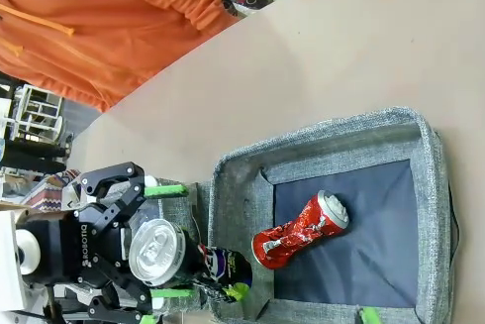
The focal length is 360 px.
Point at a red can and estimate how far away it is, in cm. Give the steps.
Pixel: (297, 233)
Opposite edges: (258, 261), (342, 204)
Span in pixels = √((342 - 258)² + (261 - 204)²) = 102 px
Actual span ≈ 12.7 cm
Depth = focal length × actual span / span in pixels = 360 × 12.7 / 102 = 44.8 cm
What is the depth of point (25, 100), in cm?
405.1
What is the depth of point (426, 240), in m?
0.34
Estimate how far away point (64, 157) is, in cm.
386.5
